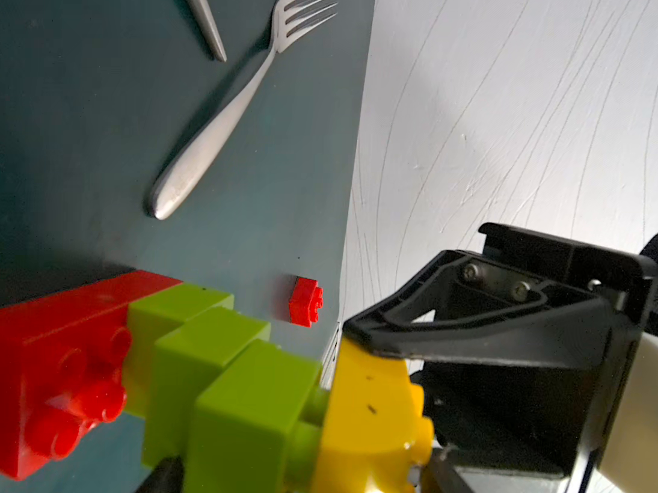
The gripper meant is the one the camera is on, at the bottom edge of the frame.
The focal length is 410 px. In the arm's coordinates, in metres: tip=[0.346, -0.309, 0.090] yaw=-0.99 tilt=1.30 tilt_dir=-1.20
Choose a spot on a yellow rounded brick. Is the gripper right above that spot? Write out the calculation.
Yellow rounded brick: at (367, 454)
Where the gripper would land: (115, 422)
Offset right in the picture: about -0.004 m
Offset up in the picture: about 0.025 m (measured parallel to the ground, though from here the point appears below the landing spot)
Picture right, in the arm's axes = (cos(yaw), sin(yaw)) = (cos(-0.99), sin(-0.99)) = (0.549, -0.836)
Picture up, in the arm's axes = (-sin(yaw), cos(yaw)) = (0.836, 0.549)
Move = offset right * picture right + offset up * picture up = -0.004 * (0.549, -0.836) + 0.025 * (0.836, 0.549) = (0.019, 0.017) m
Target = tip + move = (0.346, -0.309) + (0.019, 0.017) = (0.365, -0.292) m
Distance to move = sqrt(0.019^2 + 0.017^2) = 0.025 m
Lined up (within 0.02 m)? 0.025 >= 0.02, so no
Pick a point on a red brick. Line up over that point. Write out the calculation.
Red brick: at (36, 379)
Where the gripper would land: (115, 422)
Offset right in the picture: about -0.007 m
Offset up in the picture: about 0.024 m
Picture right, in the arm's axes = (cos(yaw), sin(yaw)) = (cos(-0.99), sin(-0.99)) = (0.549, -0.836)
Picture up, in the arm's axes = (-sin(yaw), cos(yaw)) = (0.836, 0.549)
Move = offset right * picture right + offset up * picture up = -0.007 * (0.549, -0.836) + 0.024 * (0.836, 0.549) = (0.016, 0.019) m
Target = tip + move = (0.346, -0.309) + (0.016, 0.019) = (0.362, -0.290) m
Distance to move = sqrt(0.016^2 + 0.019^2) = 0.025 m
Lined up already (within 0.02 m)? 0.025 >= 0.02, so no
